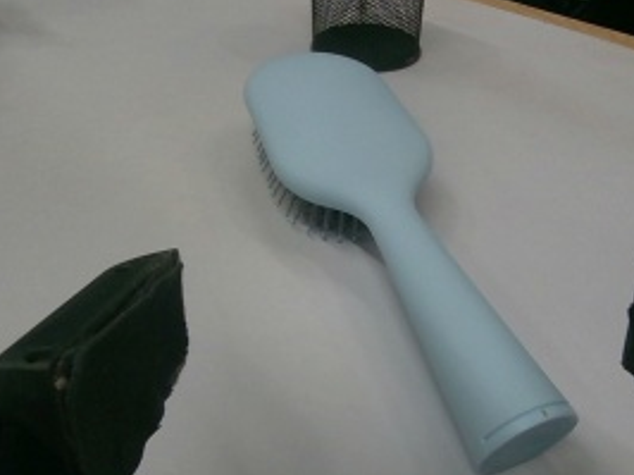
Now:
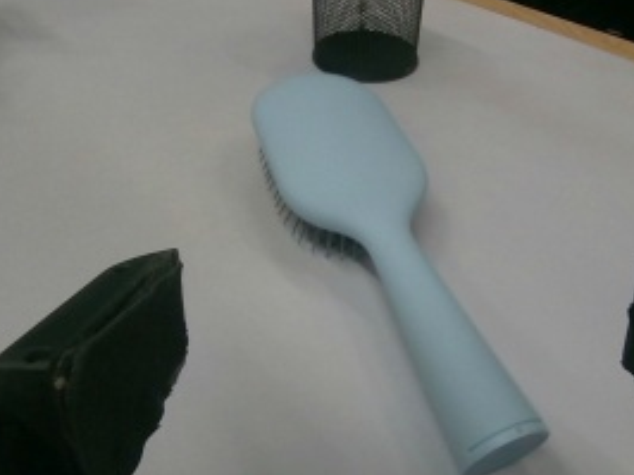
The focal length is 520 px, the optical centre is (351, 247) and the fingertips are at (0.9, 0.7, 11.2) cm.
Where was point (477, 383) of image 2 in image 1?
[494, 362]
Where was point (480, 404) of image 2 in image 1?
[497, 386]
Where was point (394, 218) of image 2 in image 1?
[398, 196]
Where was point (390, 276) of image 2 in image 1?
[394, 255]
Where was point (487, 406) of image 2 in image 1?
[506, 389]
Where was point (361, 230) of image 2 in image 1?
[362, 207]
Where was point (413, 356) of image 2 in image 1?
[420, 339]
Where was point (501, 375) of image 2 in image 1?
[520, 355]
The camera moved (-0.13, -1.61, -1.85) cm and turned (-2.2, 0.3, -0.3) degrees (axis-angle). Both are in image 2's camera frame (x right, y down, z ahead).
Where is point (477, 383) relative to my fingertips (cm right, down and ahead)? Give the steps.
Match in image 1: (494, 362)
Lens distortion: small
Corrected for the turn = (494, 362) rotated by (2.2, -0.3, 0.3) degrees = (489, 342)
Parallax in y = 342 - 383 = -41 px
Pixels from centre = 342 - 247 = 95 px
Depth = (focal length * move down - pixels from centre * move ahead) / parallax = (520 * (-1.61) - 95 * (-1.85)) / (-41) = (-837.2 - (-175.75)) / (-41) = -661.45 / (-41) = 16.1 cm
Right of the camera = (x - centre x) * depth / focal length = (477 - 351) * 16.1 / 520 = 3.9 cm
Down from the camera = (y - centre y) * depth / focal length = (383 - 247) * 16.1 / 520 = 4.2 cm
From the fingertips = (right, down, depth) - fingertips = (3.9, 4.2, 16.1) - (0.9, 0.7, 11.2) = (3.0, 3.5, 4.9) cm
Is that point where the fingertips would close? no
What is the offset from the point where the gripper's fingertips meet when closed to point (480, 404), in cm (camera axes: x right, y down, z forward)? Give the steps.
Match in image 1: (497, 386)
Lens distortion: small
Corrected for the turn = (497, 386) rotated by (2.2, -0.3, 0.3) degrees = (492, 365)
Parallax in y = 365 - 404 = -39 px
Pixels from centre = 365 - 247 = 118 px
Depth = (focal length * move down - pixels from centre * move ahead) / parallax = (520 * (-1.61) - 118 * (-1.85)) / (-39) = (-837.2 - (-218.3)) / (-39) = -618.9 / (-39) = 15.9 cm
Right of the camera = (x - centre x) * depth / focal length = (480 - 351) * 15.9 / 520 = 3.9 cm
Down from the camera = (y - centre y) * depth / focal length = (404 - 247) * 15.9 / 520 = 4.8 cm
From the fingertips = (right, down, depth) - fingertips = (3.9, 4.8, 15.9) - (0.9, 0.7, 11.2) = (3.0, 4.1, 4.7) cm
Is that point where the fingertips would close? no
